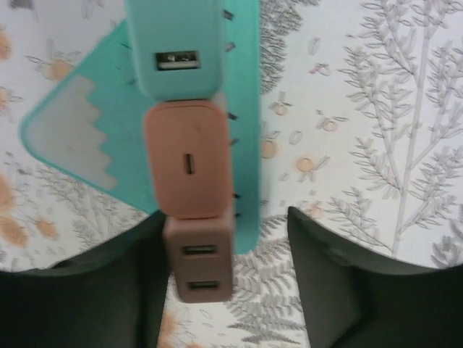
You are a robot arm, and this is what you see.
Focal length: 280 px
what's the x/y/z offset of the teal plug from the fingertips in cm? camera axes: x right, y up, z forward -1.5, 5.6, -7.3
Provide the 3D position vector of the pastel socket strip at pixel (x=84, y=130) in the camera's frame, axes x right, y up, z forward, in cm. -6.9, 2.1, 13.4
